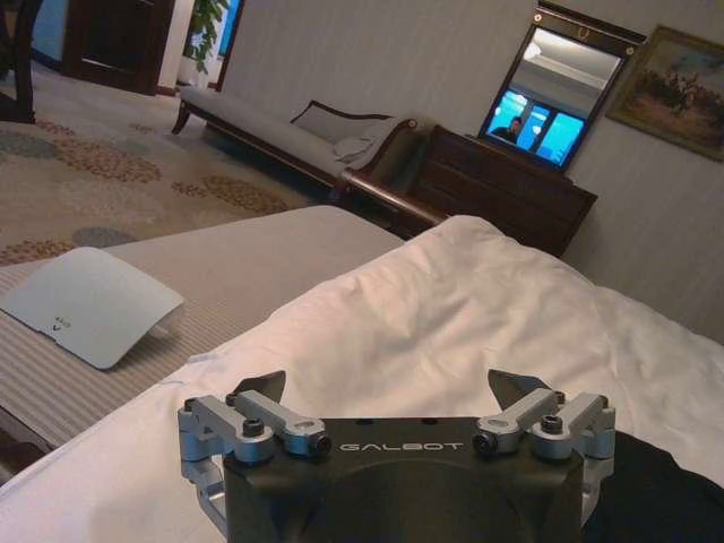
Depth estimate for point [680, 223], please. (Unit: metres) Format: JSON
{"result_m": 3.09}

camera to point [528, 318] longer than camera to point [152, 175]? Format: JSON
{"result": false}

How far from point [707, 121] is point [528, 318]? (Unit: metres) Format: JSON
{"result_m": 3.02}

